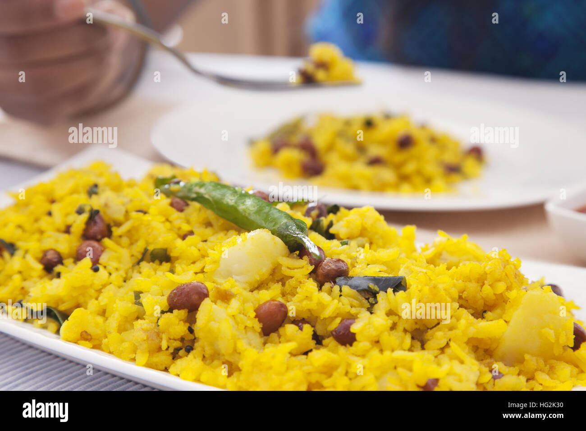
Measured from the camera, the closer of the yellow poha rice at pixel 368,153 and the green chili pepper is the green chili pepper.
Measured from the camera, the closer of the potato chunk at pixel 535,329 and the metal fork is the potato chunk.
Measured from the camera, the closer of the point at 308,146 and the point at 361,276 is the point at 361,276.
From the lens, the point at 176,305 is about 290 millimeters away.
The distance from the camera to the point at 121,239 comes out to 331 millimeters.
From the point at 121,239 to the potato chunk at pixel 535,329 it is 156 millimeters.
